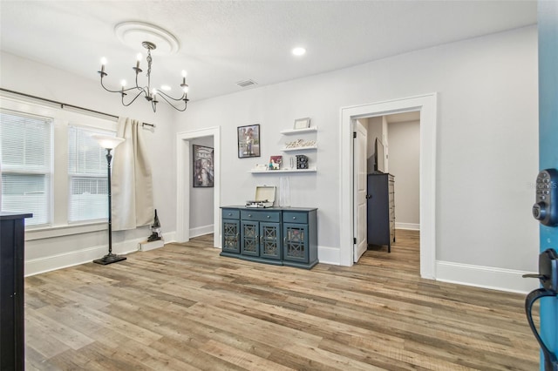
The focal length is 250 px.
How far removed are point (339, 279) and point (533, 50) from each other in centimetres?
318

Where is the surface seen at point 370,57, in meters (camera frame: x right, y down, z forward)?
(1.19, -1.66, 3.28)

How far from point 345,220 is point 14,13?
4226 mm

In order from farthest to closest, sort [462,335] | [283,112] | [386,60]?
[283,112] → [386,60] → [462,335]

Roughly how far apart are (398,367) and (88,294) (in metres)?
2.99

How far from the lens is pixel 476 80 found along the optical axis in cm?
283

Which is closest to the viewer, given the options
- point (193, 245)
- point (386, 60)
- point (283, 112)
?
point (386, 60)

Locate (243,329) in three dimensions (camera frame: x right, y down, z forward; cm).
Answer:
(-28, 115, 200)

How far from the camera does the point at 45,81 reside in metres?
3.46

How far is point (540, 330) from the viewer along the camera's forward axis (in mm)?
717

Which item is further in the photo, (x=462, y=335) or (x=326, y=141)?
(x=326, y=141)

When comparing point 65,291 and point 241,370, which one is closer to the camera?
point 241,370

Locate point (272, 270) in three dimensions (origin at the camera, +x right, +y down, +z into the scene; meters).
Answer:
(-0.09, 1.14, 3.39)

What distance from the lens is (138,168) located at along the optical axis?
4.50 m

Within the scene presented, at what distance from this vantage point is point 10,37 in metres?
2.82

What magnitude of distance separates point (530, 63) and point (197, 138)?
5337 mm

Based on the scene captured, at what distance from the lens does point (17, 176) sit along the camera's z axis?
3.21 meters

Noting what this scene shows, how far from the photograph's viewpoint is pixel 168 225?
5.11 metres

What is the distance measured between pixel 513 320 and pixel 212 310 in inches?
101

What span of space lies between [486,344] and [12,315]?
9.68 feet

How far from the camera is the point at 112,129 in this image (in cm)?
424

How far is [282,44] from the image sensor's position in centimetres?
298

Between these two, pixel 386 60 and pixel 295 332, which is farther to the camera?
pixel 386 60
